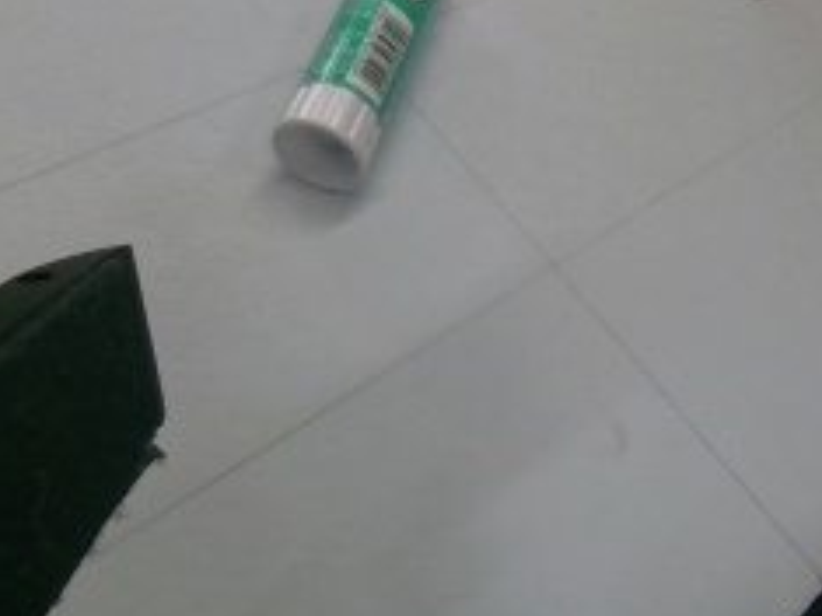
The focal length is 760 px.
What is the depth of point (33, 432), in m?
0.067
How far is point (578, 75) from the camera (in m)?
0.246
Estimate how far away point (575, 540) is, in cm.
18.0
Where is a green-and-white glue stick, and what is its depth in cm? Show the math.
Location: (369, 47)
Endpoints: (329, 29), (407, 69)
Size in the image = sqrt((407 - 329)^2 + (69 - 29)^2) = 88 px
Real size: about 2.3 cm
Depth = focal length * real size / size in the image = 760 * 2.3 / 88 = 19.9 cm
